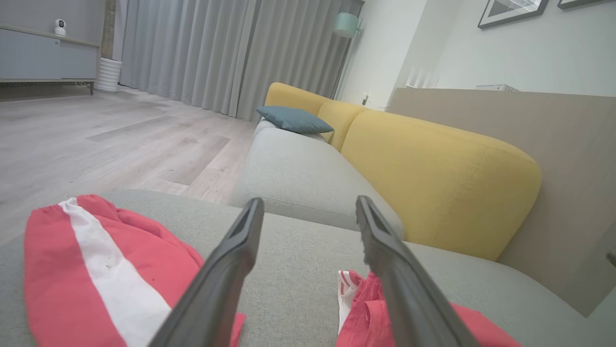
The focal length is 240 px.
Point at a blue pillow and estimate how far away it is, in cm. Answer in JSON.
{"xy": [293, 119], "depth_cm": 172.5}
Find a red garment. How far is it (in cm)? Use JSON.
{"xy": [356, 309], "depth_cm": 27.1}
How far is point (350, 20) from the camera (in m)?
2.843
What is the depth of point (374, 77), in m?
2.263
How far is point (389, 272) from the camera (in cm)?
7.3
